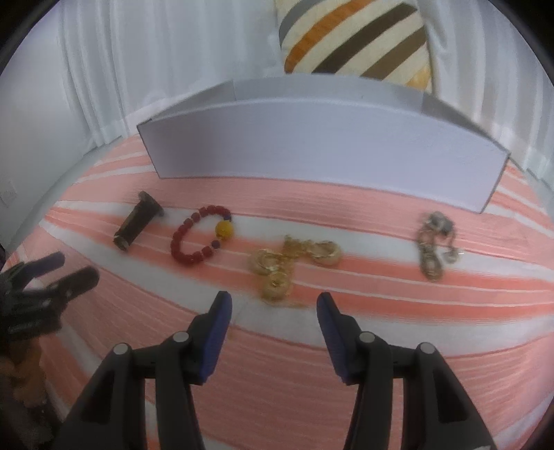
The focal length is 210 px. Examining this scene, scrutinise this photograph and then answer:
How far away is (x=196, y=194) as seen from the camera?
24.9 centimetres

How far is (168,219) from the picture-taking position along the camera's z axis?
0.224 meters

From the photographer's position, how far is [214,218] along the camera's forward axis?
21.4 cm

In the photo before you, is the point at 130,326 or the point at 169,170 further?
the point at 169,170

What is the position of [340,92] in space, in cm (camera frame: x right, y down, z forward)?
(14.7, -32.3, 37.4)

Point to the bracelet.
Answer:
(201, 235)

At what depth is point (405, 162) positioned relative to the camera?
18.0 centimetres

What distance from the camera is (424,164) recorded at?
0.173 m

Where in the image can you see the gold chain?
(291, 263)

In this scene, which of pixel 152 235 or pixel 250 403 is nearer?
pixel 250 403

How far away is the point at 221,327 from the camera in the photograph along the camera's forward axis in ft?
0.310

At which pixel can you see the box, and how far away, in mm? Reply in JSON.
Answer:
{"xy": [312, 145], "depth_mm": 203}

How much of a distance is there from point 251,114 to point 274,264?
0.151 meters

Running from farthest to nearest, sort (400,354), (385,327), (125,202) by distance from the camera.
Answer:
(125,202) > (385,327) > (400,354)

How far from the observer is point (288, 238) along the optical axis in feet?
0.597

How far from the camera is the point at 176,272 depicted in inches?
6.84

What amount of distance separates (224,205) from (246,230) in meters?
0.048

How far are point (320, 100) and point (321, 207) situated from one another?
107mm

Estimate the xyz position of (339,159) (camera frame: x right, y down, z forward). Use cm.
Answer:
(7.0, -8.3, 20.6)

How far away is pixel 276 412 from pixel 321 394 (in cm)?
2.9
